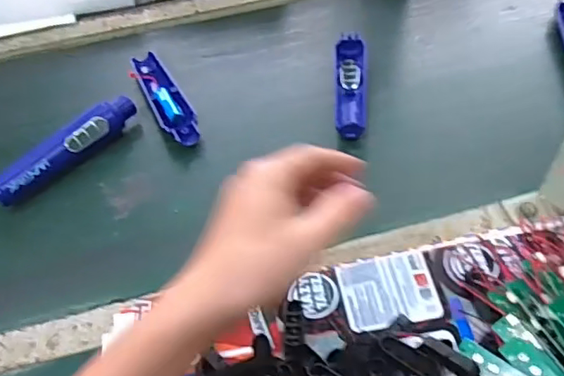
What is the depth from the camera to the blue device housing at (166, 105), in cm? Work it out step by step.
Edges: (143, 57), (192, 147)
Physical size across the view ≈ 11.8 cm
Apparent size = √((192 − 143)² + (147 − 57)²) = 102 px
Focal length ≈ 560 px
Depth = focal length × physical size / apparent size = 560 × 11.8 / 102 = 64.8 cm
